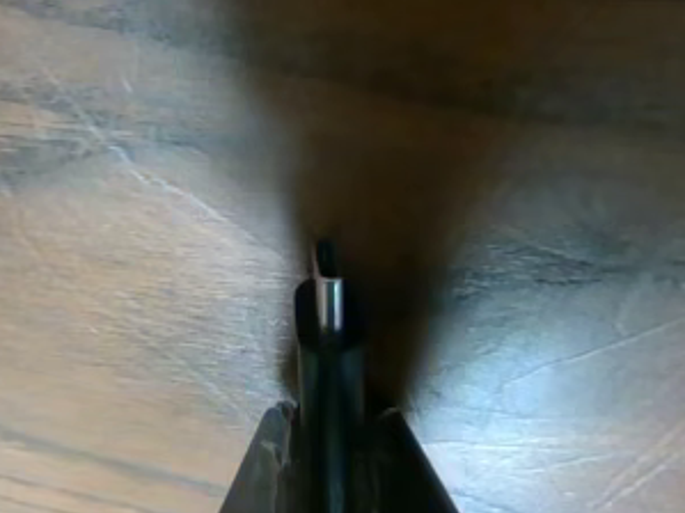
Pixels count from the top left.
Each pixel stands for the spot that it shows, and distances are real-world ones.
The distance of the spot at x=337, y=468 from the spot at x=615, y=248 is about 0.04 m.
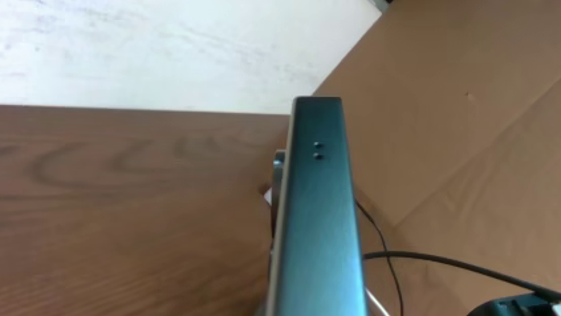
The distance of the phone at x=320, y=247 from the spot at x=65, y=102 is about 0.61 m.
